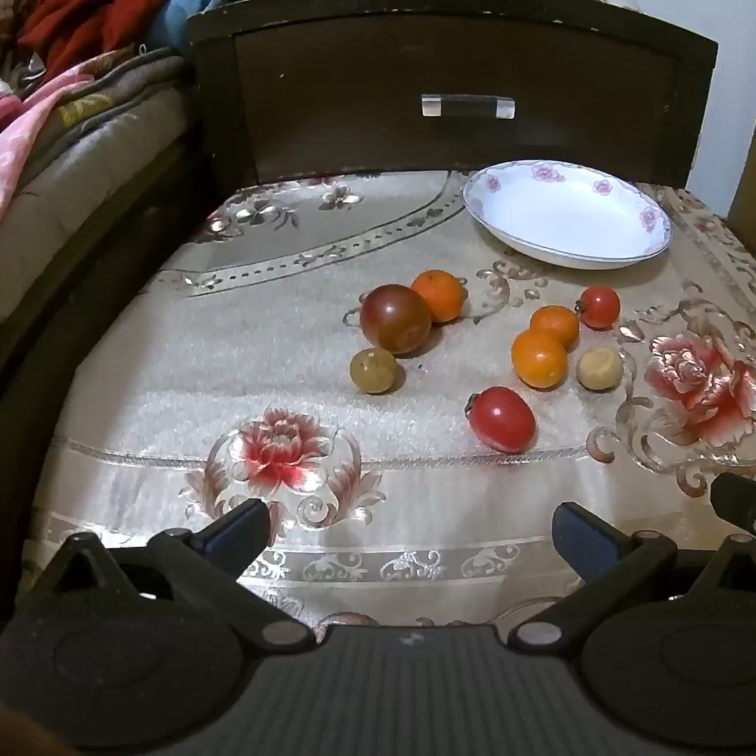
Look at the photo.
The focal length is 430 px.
Q: If I push the small tan-brown round fruit at column 599, row 371 from its left side, will it move away from the centre or toward the centre of the photo?
A: away from the centre
Q: Dragging a cursor across the photo from the left edge to the right edge, which would it pass first, the dark tomato at column 395, row 318 or the small tan-brown round fruit at column 599, row 371?
A: the dark tomato
Q: Viewed in portrait after a clockwise quarter-turn, does the cherry tomato at column 499, row 416 lie toward the top or bottom?
A: bottom
Q: Nudging the plate at column 560, row 213 so it sits nearer the image's vertical centre line means moving it which way, right or left?
A: left
